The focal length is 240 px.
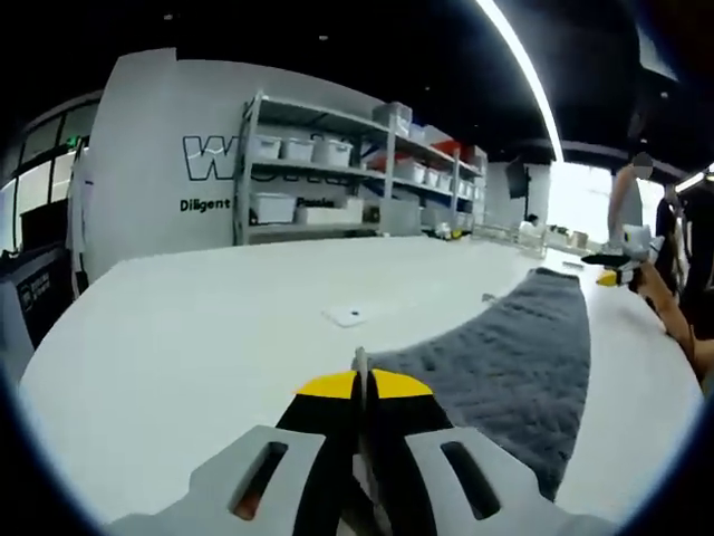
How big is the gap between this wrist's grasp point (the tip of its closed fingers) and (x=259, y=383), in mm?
99

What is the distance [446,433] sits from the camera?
2.54 inches

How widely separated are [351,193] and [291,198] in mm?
1072

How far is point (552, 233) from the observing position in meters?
2.755

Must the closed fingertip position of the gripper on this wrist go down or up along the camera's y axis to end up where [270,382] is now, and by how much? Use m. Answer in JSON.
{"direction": "down", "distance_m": 0.043}

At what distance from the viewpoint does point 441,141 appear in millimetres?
4054

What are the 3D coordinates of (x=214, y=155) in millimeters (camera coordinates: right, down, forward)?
(-1455, -1096, 1813)

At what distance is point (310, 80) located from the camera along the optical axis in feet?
7.223

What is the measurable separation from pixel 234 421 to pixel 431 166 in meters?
4.614

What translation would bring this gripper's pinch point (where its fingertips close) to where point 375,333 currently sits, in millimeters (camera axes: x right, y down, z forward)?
(17, 24, 137)

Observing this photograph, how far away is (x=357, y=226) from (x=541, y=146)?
189.46 inches

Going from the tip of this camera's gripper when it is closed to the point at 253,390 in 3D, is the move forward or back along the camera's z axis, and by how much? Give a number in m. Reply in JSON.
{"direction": "forward", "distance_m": 0.029}

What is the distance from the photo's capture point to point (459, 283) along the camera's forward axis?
46.7cm

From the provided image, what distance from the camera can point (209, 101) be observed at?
156.2 centimetres

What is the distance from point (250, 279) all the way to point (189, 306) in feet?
0.482

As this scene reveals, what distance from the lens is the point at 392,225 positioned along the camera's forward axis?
234.9cm

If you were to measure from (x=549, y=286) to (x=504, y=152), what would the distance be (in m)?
5.846

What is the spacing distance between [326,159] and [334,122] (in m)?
0.561

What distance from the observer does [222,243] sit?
6.904 feet

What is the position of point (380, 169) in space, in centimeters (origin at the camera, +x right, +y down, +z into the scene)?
(25.4, -136.1, 309.5)

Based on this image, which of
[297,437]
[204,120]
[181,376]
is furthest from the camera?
[204,120]

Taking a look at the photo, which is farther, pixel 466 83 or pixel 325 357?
pixel 466 83

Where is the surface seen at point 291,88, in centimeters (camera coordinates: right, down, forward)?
(-82.6, -207.6, 209.5)

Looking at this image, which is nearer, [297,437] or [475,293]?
[297,437]

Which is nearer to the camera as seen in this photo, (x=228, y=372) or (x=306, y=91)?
(x=228, y=372)

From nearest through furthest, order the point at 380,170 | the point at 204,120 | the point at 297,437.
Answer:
the point at 297,437
the point at 204,120
the point at 380,170

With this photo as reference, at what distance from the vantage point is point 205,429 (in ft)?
0.339
